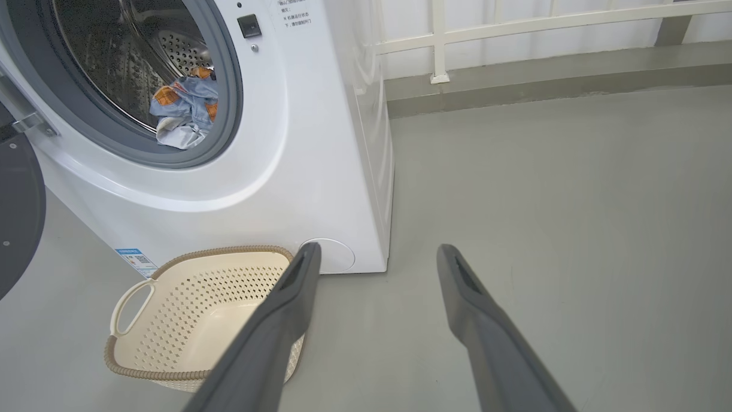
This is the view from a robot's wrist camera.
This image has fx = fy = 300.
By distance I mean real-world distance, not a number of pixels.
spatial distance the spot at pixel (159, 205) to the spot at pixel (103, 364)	353 millimeters.
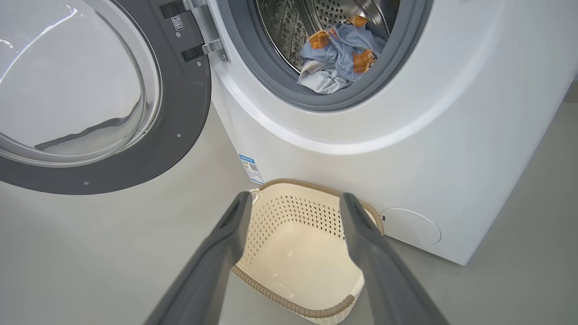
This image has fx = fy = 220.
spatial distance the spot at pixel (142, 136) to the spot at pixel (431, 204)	527 millimeters.
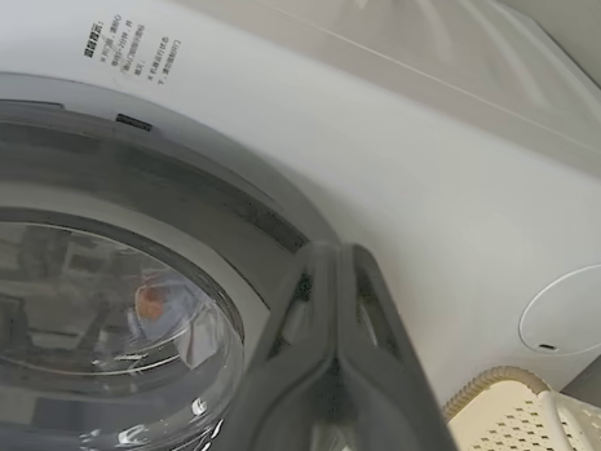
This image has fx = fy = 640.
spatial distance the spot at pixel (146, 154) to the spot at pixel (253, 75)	69 millimeters.
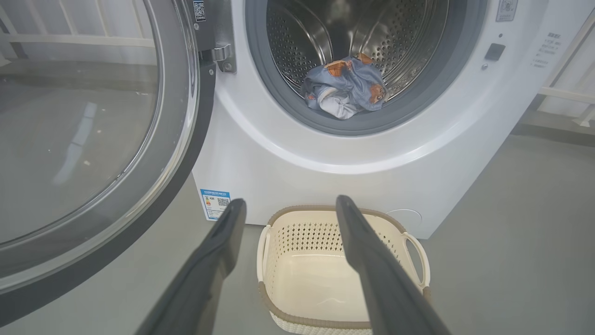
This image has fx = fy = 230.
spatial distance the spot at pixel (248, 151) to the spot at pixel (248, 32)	200 millimeters.
